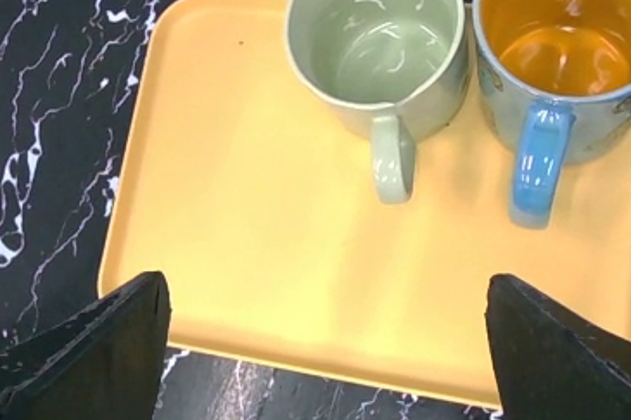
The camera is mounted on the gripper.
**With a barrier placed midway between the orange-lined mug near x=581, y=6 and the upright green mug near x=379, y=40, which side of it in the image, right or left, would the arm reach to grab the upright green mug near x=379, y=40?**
left

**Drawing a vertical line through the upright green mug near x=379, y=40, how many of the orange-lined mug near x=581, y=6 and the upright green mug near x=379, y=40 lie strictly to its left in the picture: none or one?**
none

